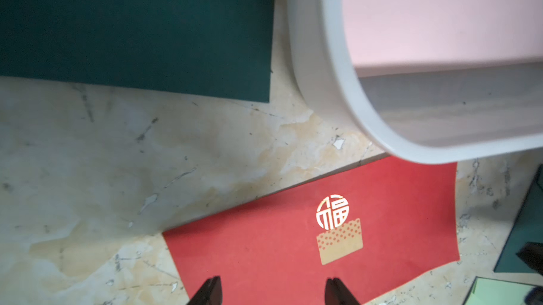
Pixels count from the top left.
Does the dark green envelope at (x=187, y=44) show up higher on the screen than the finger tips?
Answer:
yes
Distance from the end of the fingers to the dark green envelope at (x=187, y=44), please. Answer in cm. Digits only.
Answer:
12
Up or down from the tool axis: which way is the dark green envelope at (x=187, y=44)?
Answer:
up
